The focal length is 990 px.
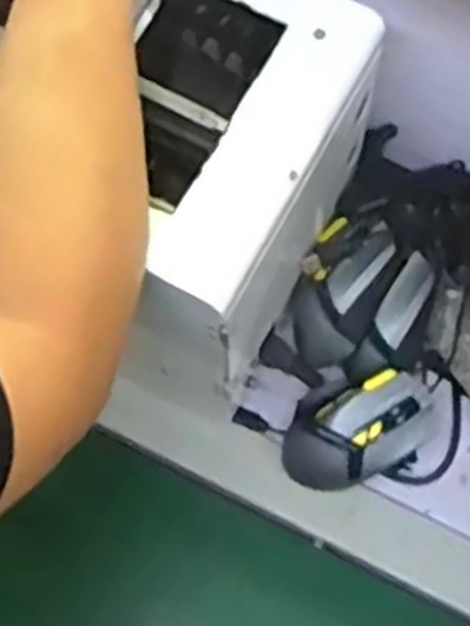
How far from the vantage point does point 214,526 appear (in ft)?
3.371

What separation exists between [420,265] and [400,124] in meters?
0.115

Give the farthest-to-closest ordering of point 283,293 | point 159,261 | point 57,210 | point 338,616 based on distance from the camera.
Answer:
point 338,616, point 283,293, point 159,261, point 57,210

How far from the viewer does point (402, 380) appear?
744mm

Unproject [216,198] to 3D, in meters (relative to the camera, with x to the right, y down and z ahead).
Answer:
(-0.010, -0.065, 0.560)

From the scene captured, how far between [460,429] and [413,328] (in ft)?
0.352

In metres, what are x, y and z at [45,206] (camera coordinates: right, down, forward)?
(-0.092, -0.052, 0.486)

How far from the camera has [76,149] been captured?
19.52 inches

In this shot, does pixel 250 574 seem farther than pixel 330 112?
Yes

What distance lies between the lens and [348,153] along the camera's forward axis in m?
0.726

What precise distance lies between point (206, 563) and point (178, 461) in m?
0.269

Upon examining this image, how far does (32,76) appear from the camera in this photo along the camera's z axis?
1.681ft

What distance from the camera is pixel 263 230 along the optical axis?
563 millimetres

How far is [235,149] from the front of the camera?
0.567 metres

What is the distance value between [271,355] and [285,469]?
3.47 inches

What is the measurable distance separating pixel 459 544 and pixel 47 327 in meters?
0.444

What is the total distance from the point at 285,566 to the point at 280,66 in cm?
57.2

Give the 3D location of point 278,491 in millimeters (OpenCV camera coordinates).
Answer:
(34, 138, 788)

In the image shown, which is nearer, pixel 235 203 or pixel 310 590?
pixel 235 203

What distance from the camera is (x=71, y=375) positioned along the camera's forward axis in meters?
0.470

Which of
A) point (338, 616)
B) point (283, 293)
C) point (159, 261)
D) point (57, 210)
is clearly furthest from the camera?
point (338, 616)

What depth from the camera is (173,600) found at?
3.380 feet

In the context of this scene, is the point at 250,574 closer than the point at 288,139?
No
